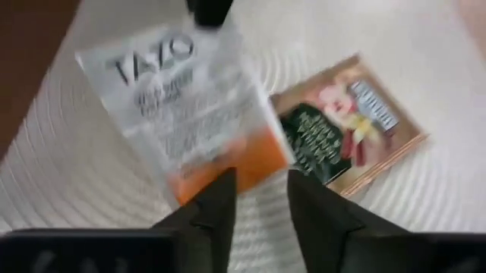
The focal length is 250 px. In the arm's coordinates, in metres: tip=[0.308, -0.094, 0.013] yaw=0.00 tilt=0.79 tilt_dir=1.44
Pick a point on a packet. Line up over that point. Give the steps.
Packet: at (351, 133)
Where the gripper would land: (263, 187)
Offset right in the picture ≈ 0.049 m
Offset up in the picture ≈ 0.031 m
Picture right, in the arm's axes = (cos(yaw), sin(yaw)) = (cos(0.00), sin(0.00)) = (1.000, 0.000)
Picture up, in the arm's axes = (-sin(yaw), cos(yaw)) = (0.000, 1.000)
Move = offset right × picture right + offset up × picture up = 0.049 × (1.000, 0.000) + 0.031 × (0.000, 1.000) = (0.049, 0.031) m
Target = tip + move = (0.308, -0.094) + (0.049, 0.031) = (0.357, -0.063) m
Distance to move = √(0.049² + 0.031²) = 0.058 m
Lined up to begin with (within 0.02 m)? 0.058 ≥ 0.02, so no
